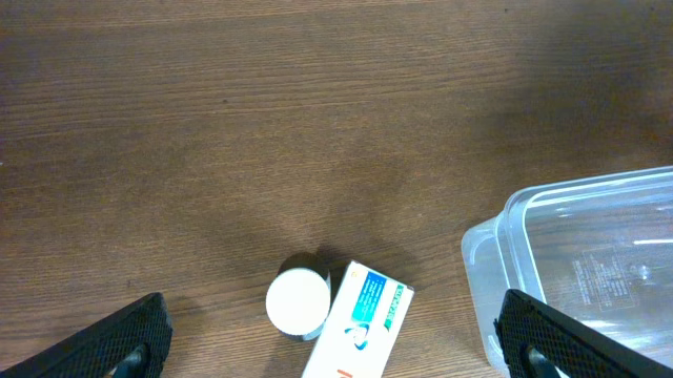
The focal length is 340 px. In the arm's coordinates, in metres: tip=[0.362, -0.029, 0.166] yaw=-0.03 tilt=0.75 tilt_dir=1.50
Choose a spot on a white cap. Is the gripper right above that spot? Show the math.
White cap: pixel (298, 294)
Where the gripper would land: (329, 303)
Error right in the image ≈ -0.014 m
Error up in the image ≈ 0.004 m
Image right, in the arm's axes = (cos(yaw), sin(yaw)) = (cos(-0.03), sin(-0.03)) = (1.000, -0.030)
Image up, in the arm's axes = (-sin(yaw), cos(yaw)) = (0.030, 1.000)
Move = error right × image right + error up × image up = -0.014 × (1.000, -0.030) + 0.004 × (0.030, 1.000) = (-0.014, 0.004) m
New position = tip + move = (0.362, -0.029) + (-0.014, 0.004) = (0.348, -0.025) m
Distance to move = √((-0.014)² + 0.004²) = 0.015 m
Lined up (within 0.02 m)? 0.015 < 0.02, so yes
